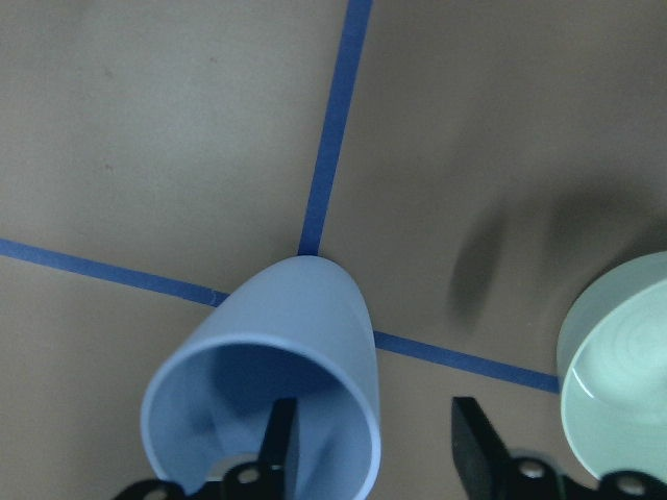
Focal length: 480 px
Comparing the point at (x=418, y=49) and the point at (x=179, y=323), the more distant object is the point at (x=179, y=323).
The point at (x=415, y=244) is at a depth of 23.5 cm.
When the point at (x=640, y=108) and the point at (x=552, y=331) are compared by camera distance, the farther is the point at (x=552, y=331).
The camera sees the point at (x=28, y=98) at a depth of 23.1 cm.
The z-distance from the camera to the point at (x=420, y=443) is 27.5 cm.
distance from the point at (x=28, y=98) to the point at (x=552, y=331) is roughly 28.0 cm
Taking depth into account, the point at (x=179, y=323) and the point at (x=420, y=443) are 15.1 cm apart.
